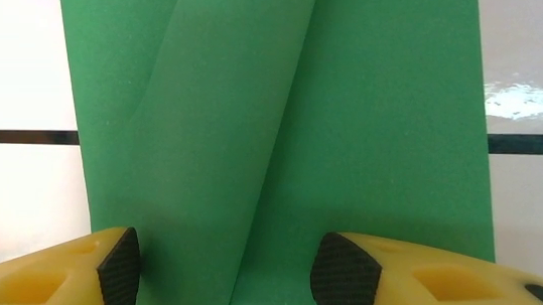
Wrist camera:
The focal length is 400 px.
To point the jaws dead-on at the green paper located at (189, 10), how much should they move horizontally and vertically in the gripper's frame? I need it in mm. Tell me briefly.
Go 10 mm to the left and 52 mm up.
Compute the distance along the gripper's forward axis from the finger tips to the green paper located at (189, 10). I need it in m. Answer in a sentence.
The approach-axis offset between the TCP and the green paper located at (189, 10) is 0.016 m.
